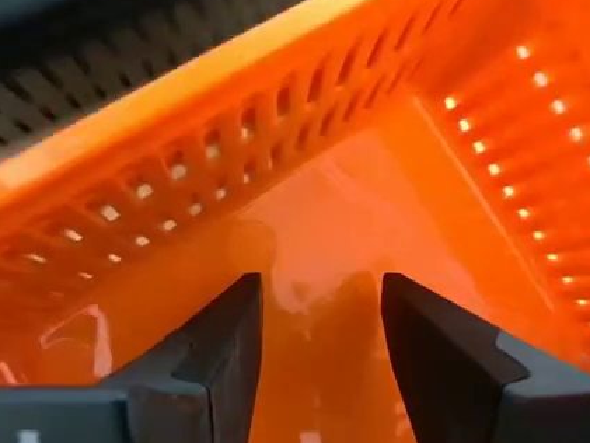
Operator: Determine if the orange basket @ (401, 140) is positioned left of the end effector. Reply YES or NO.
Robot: NO
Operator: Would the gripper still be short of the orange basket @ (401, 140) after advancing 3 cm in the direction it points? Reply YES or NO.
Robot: YES
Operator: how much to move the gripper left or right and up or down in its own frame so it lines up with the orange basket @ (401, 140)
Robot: right 2.4 cm, then up 2.7 cm
